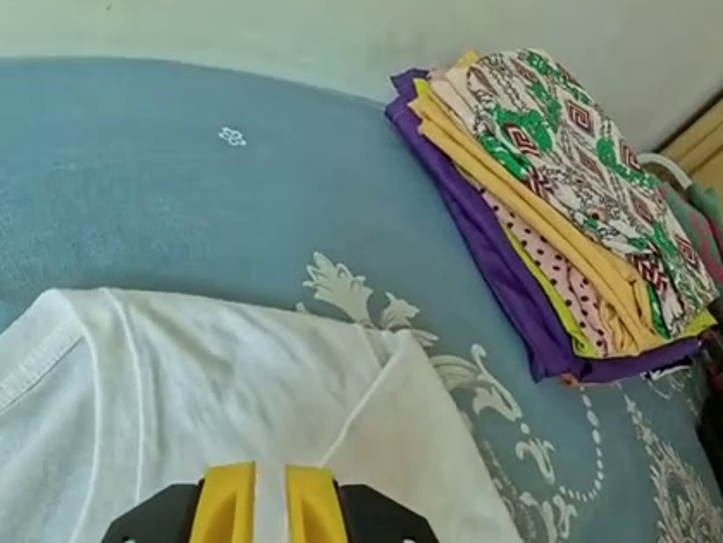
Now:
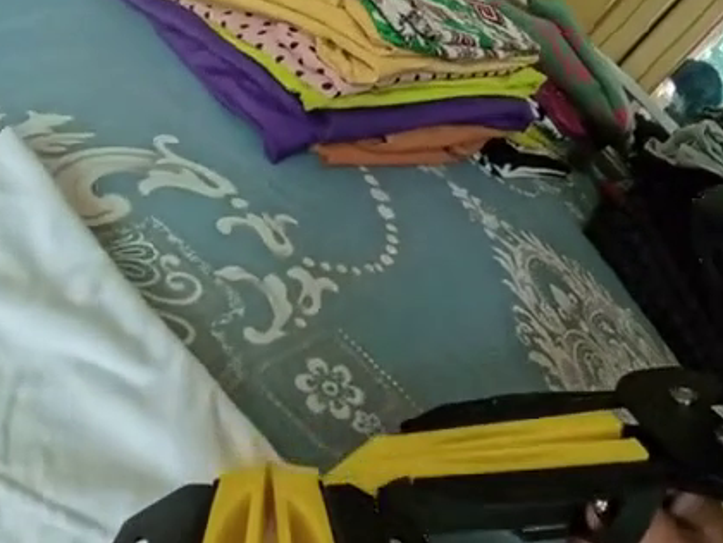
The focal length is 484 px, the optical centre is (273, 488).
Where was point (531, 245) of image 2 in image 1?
[669, 458]
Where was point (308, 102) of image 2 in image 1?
[580, 349]
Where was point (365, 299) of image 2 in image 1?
[590, 525]
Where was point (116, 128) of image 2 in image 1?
[446, 330]
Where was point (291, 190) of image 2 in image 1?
[547, 411]
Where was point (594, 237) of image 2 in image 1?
[703, 434]
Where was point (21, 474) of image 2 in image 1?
out of view
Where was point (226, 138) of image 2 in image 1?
[508, 352]
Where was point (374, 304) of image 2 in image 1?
[593, 528]
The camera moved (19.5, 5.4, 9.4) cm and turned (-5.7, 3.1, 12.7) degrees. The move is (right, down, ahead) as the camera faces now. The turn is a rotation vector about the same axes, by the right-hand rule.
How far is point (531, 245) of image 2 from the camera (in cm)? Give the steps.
Same point in image 1: (669, 458)
Lens distortion: too large to triangulate
Depth: about 44.2 cm
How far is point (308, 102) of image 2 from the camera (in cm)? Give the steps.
Same point in image 1: (580, 349)
Lens distortion: too large to triangulate
Depth: about 27.7 cm
